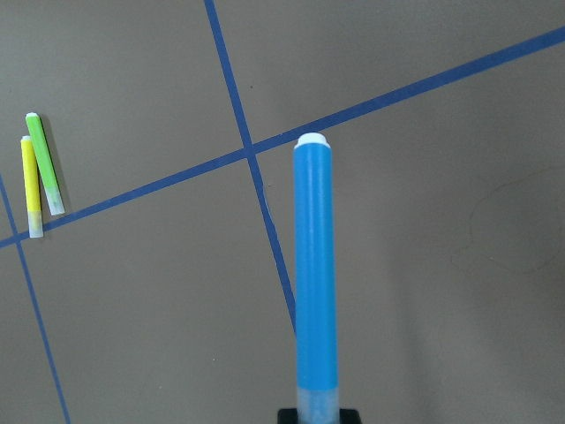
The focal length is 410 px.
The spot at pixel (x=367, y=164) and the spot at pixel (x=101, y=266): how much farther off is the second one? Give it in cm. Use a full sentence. The depth of the spot at pixel (x=101, y=266) exceeds that of the spot at pixel (x=367, y=164) by 15.1 centimetres.
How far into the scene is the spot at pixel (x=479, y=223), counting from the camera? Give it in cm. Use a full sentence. The distance between the lens and the spot at pixel (x=479, y=223) is 32.2 centimetres.
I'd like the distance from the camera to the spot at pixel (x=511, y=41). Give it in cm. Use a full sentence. The spot at pixel (x=511, y=41) sits 29.9 centimetres from the camera.
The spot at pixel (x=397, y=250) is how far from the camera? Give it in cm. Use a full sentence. Along the camera's viewing axis, the spot at pixel (x=397, y=250) is 35.1 centimetres out.
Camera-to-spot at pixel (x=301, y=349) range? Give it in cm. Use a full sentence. In camera coordinates, the spot at pixel (x=301, y=349) has a depth of 14.3 centimetres.
